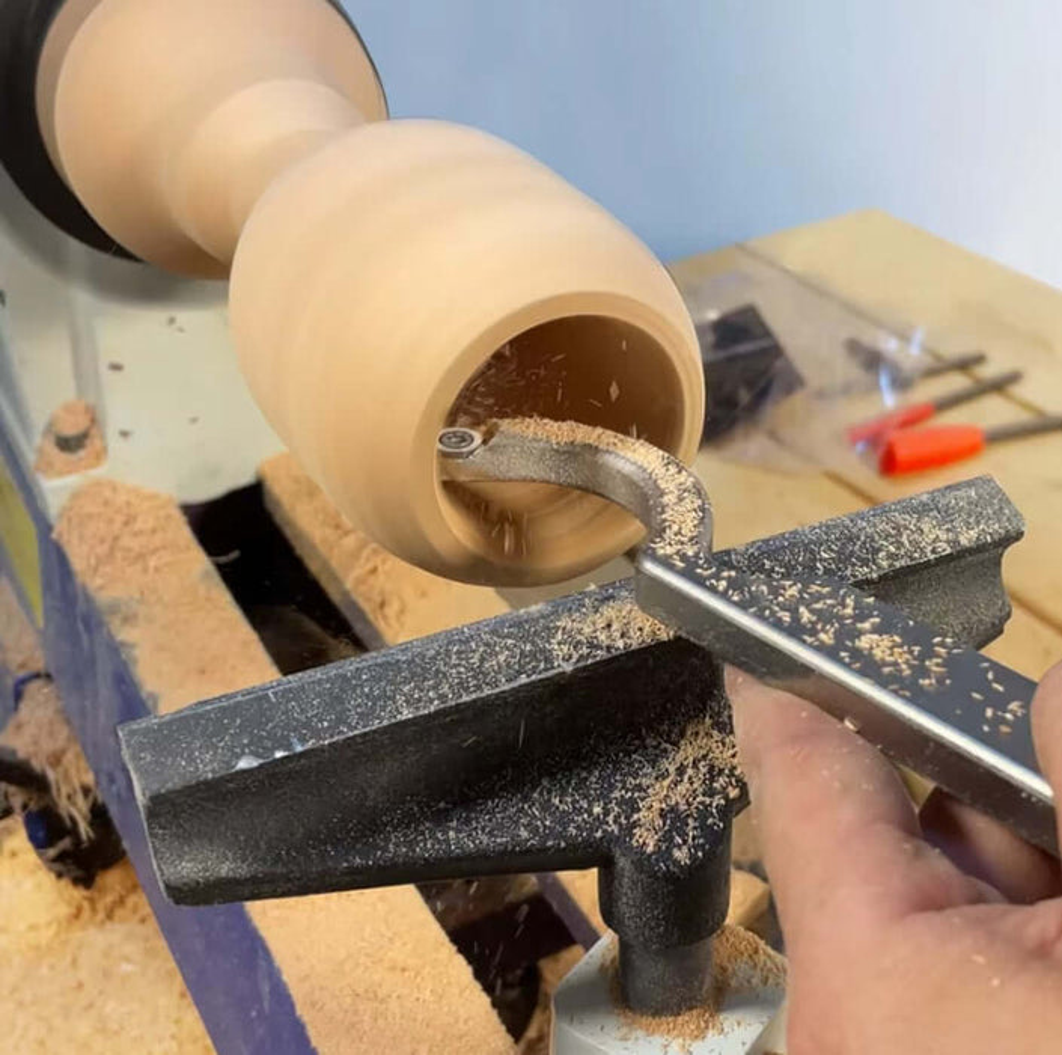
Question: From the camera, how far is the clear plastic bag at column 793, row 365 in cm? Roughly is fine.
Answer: 94 centimeters.

